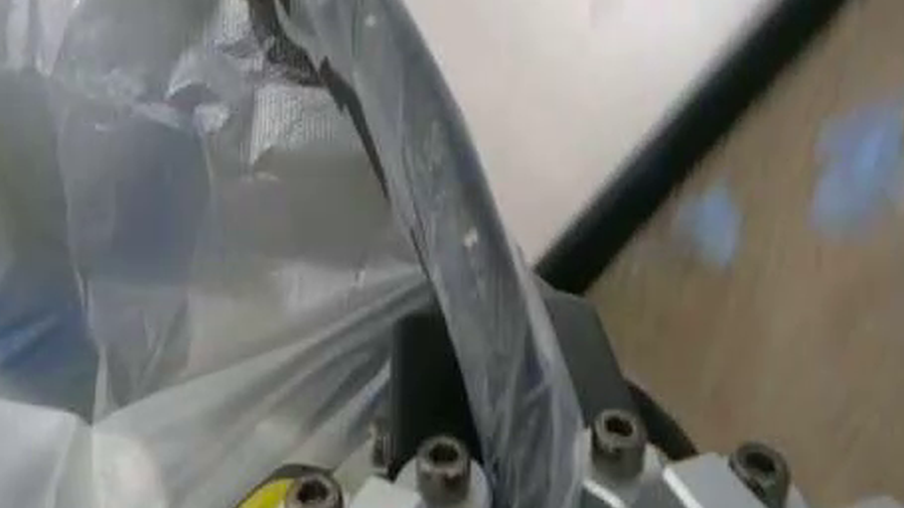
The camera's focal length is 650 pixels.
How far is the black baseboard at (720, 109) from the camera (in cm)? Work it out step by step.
Real size ≈ 3.7 cm
Opposite edges: (698, 90), (733, 121)
Apparent size = √((733 − 698)² + (121 − 90)²) = 47 px
Depth = focal length × real size / apparent size = 650 × 3.7 / 47 = 51.2 cm
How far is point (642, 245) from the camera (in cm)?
50.6
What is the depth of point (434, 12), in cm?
38.5
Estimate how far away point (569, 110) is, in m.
0.452
